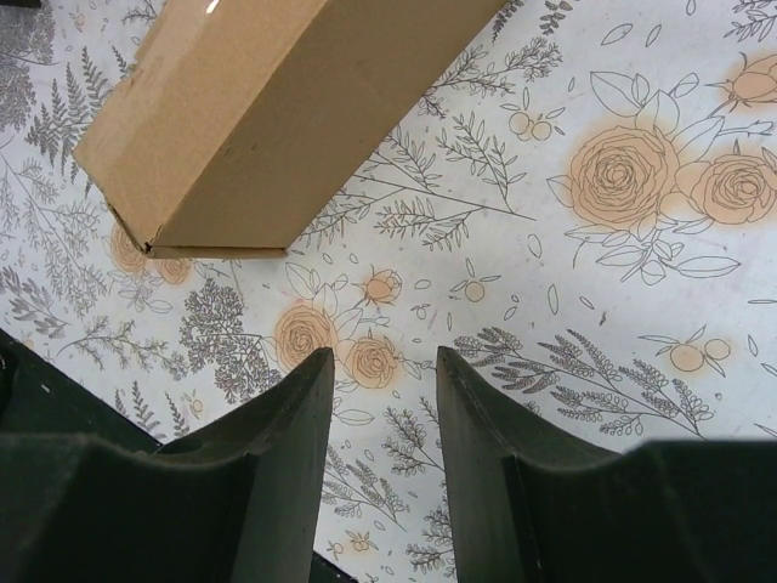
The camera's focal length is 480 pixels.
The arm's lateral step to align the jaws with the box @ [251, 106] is 1.7 in to the left.
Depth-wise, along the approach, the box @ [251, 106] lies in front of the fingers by 2.7 in.
